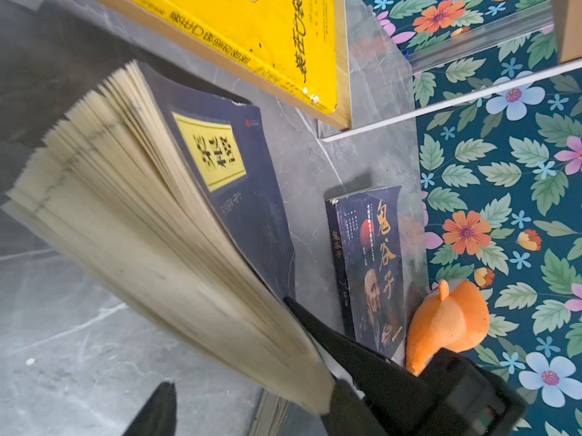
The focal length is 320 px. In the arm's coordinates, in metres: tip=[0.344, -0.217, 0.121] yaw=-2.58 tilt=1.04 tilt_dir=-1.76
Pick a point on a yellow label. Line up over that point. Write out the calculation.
Yellow label: pixel (212, 159)
Going straight down, the gripper lands at: (89, 356)
Gap right in the picture ≈ 0.040 m
Gap up in the picture ≈ 0.100 m
Picture right, in the arm's axes = (cos(yaw), sin(yaw)) = (cos(-2.58), sin(-2.58)) = (-0.846, -0.533)
Picture up, in the arm's axes = (-sin(yaw), cos(yaw)) = (0.533, -0.846)
Move = gap right * picture right + gap up * picture up = 0.040 * (-0.846, -0.533) + 0.100 * (0.533, -0.846) = (0.019, -0.106) m
Target = tip + move = (0.344, -0.217) + (0.019, -0.106) = (0.363, -0.323) m
Length of the move = sqrt(0.019^2 + (-0.106)^2) = 0.108 m
Already lined up (within 0.02 m)? 0.108 >= 0.02, so no
